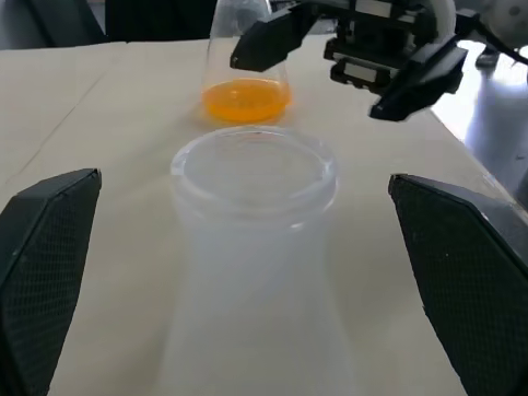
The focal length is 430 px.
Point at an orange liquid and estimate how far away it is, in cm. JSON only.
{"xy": [238, 107], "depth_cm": 40.3}
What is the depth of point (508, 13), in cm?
28.6
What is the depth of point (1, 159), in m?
0.411
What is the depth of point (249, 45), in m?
0.240
